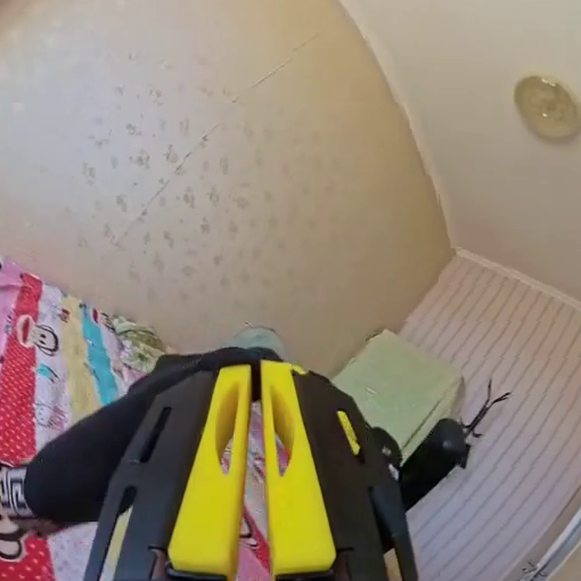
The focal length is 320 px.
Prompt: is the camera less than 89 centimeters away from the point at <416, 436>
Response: No

